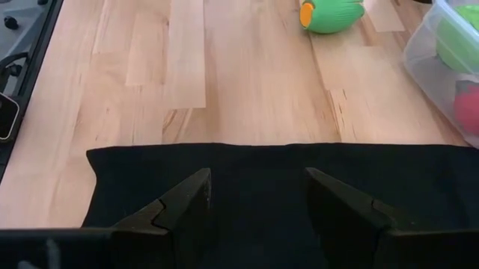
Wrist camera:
What move in the plane perpendicular to the gripper's axis makes the tool tip face the light green toy at (x=328, y=16) head-on? Give it in centimetres. Use signs: + is left and down.
-10, -9
left/right + up/down from the tool axis to the black cloth at (x=421, y=178)
Give it in centimetres. Use signs: + is left and down.
-16, +6
Are my fingertips within 20 cm of the red fruit at (x=466, y=101)?
no
